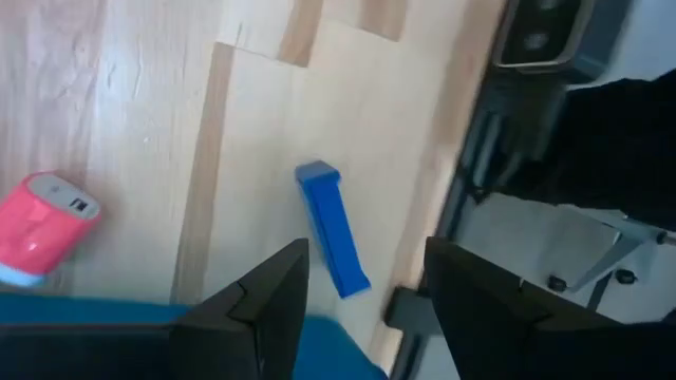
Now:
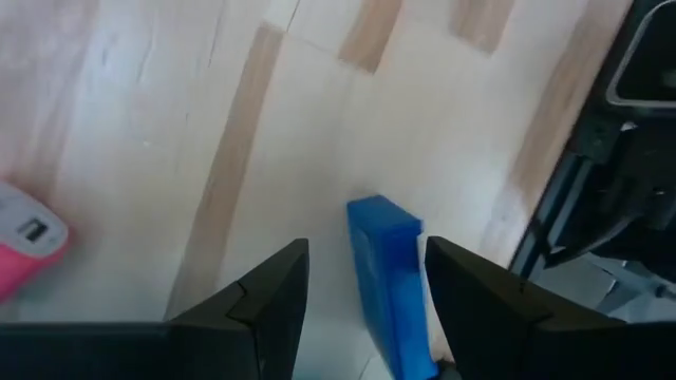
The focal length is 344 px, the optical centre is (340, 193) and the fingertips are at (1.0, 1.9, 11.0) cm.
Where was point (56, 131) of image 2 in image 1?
[83, 138]
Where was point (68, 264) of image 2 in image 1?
[103, 234]
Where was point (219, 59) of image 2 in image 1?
[189, 76]
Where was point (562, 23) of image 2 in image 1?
[453, 9]
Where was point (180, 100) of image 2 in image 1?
[165, 109]
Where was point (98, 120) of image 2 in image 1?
[111, 128]
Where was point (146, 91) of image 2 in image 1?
[140, 105]
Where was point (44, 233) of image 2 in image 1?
[85, 207]
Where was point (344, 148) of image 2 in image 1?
[292, 127]
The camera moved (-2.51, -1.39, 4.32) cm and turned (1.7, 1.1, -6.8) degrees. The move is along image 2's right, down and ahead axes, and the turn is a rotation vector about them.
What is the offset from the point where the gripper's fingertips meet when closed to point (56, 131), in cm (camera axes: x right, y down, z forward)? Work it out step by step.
In image 1: (83, 138)
Lens distortion: small, but there's too little parallax to triangulate reliably
Depth ≈ 10.5 cm
Right of the camera = (x - centre x) × depth / focal length = (56 - 340) × 10.5 / 344 = -8.7 cm
Down from the camera = (y - centre y) × depth / focal length = (131 - 193) × 10.5 / 344 = -1.9 cm
From the fingertips = (right, down, depth) - fingertips = (-8.7, -1.9, 10.5) - (1.0, 1.9, 11.0) = (-9.7, -3.8, -0.5) cm
Would the fingertips close on that exact spot? no
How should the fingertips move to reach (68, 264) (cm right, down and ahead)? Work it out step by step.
In image 1: (103, 234)
Lens distortion: small
Corrected for the turn = (103, 234) rotated by (-1.7, -1.1, 6.8) degrees = (89, 216)
Disparity in y = 216 - 264 = -48 px
Pixels from centre = 216 - 193 = 23 px
Depth = (focal length × move down - pixels from centre × move ahead) / disparity = (344 × (-1.39) - 23 × 4.32) / (-48) = (-478.16 - 99.36) / (-48) = -577.52 / (-48) = 12.0 cm
Right of the camera ≈ -9.7 cm
Down from the camera ≈ 2.5 cm
From the fingertips = (right, down, depth) - fingertips = (-9.7, 2.5, 12.0) - (1.0, 1.9, 11.0) = (-10.7, 0.6, 1.0) cm
Would the fingertips close on that exact spot? no
